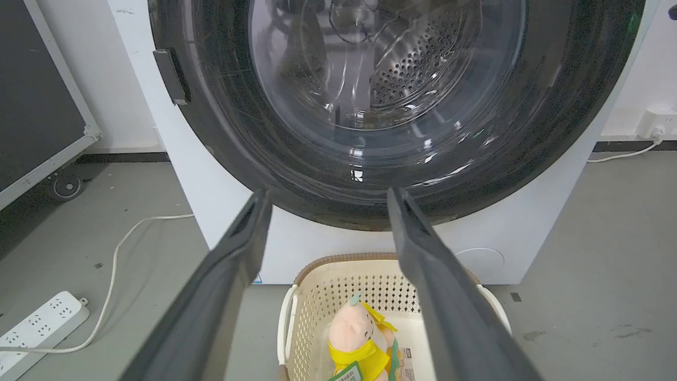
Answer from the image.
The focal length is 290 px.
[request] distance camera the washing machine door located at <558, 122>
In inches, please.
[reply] 12.3 inches
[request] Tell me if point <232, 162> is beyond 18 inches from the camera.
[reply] nope
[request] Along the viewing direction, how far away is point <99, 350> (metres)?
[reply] 0.549 metres
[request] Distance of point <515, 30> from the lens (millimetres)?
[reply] 314 millimetres
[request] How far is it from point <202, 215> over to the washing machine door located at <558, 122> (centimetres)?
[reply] 52.3 centimetres
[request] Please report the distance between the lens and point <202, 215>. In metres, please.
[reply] 0.487 metres
